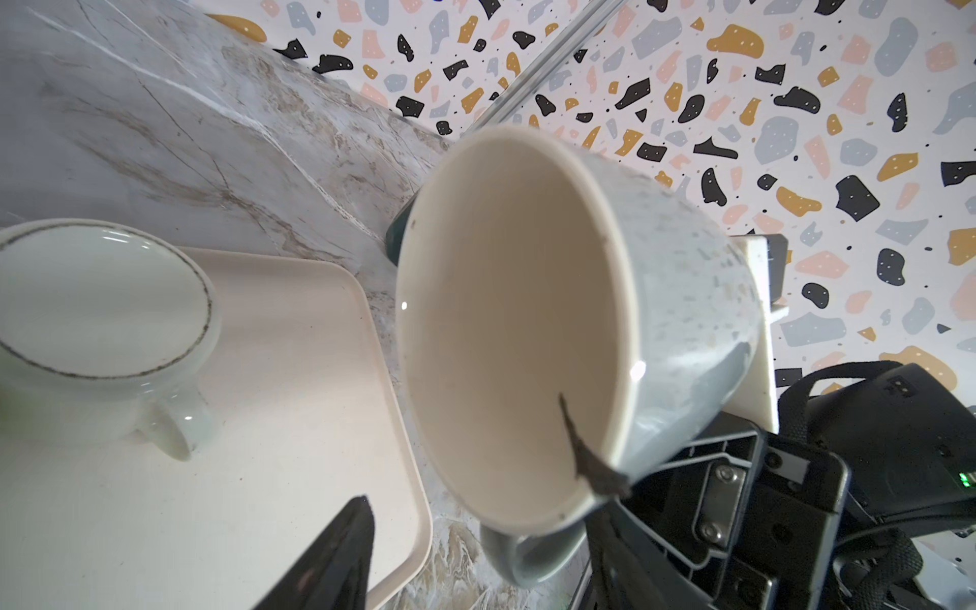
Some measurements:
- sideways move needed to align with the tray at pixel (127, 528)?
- left: 18.7 cm
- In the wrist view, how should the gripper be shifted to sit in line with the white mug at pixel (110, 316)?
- left: 15.9 cm, then up: 2.3 cm
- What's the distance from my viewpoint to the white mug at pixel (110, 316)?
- approximately 14.6 cm
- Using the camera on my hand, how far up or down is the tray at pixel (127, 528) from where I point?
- down: 8.5 cm
